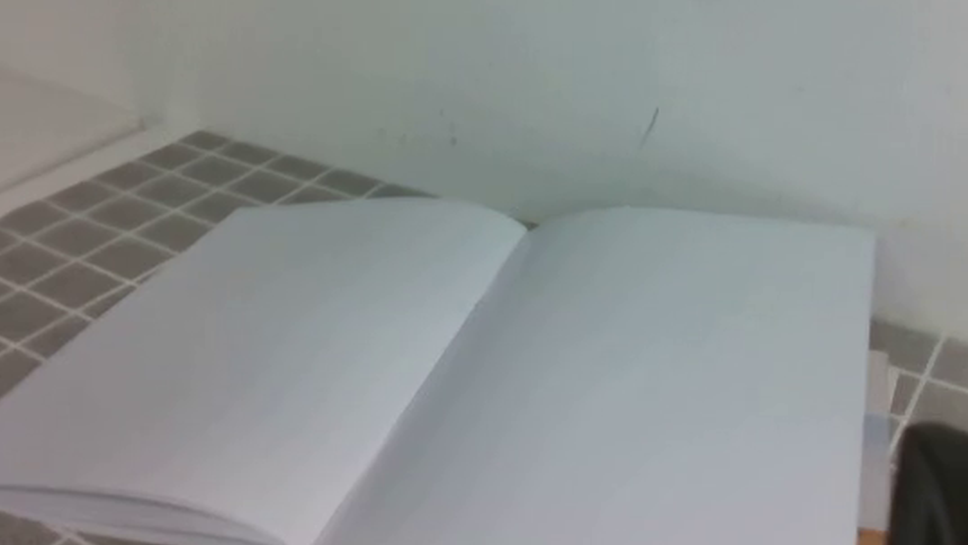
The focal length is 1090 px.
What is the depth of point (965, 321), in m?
0.63
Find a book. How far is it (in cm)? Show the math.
Pixel: (605, 400)
Edge pixels: (58, 354), (861, 427)
Apparent size = sqrt((861 - 58)**2 + (427 - 354)**2) = 806 px
Physical size ~ 39.9 cm
Distance from the camera = focal length * physical size / apparent size = 1090 * 39.9 / 806 = 54.0 cm
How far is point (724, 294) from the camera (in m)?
0.57
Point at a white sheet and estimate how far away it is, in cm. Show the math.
Pixel: (637, 423)
Edge pixels: (424, 384), (861, 430)
Apparent size = sqrt((861 - 424)**2 + (430 - 384)**2) = 439 px
Physical size ~ 20.4 cm
Distance from the camera = focal length * physical size / apparent size = 1090 * 20.4 / 439 = 50.7 cm
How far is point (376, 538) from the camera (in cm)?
44.1
